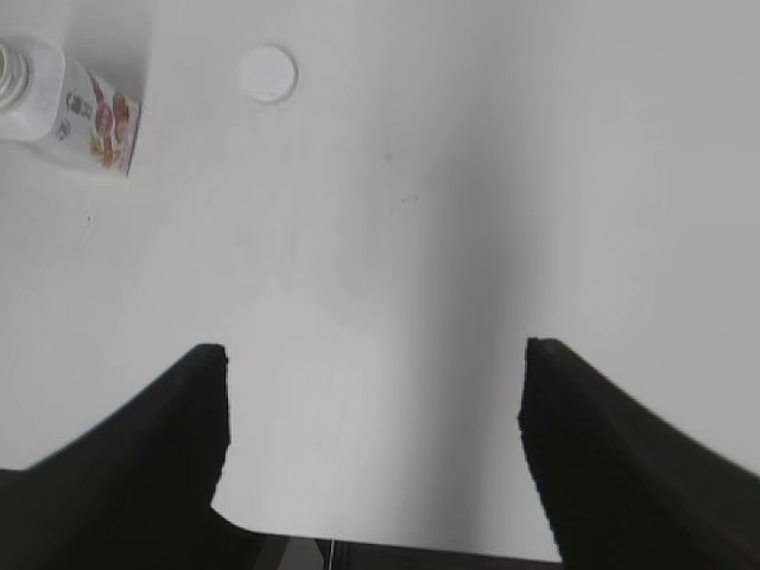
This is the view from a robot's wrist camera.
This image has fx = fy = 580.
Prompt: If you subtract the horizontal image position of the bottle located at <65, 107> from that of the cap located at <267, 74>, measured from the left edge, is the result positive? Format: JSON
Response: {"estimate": "yes"}

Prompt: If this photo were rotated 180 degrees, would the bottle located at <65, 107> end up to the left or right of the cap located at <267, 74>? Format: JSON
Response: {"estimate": "right"}

